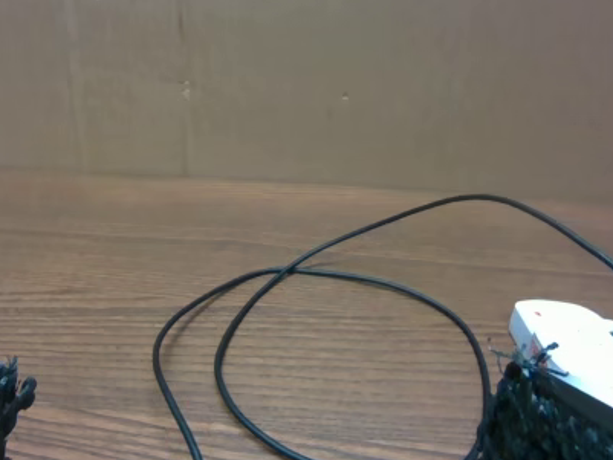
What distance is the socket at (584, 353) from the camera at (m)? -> about 0.287 metres
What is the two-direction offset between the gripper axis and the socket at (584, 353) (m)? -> right 0.189 metres; down 0.128 metres
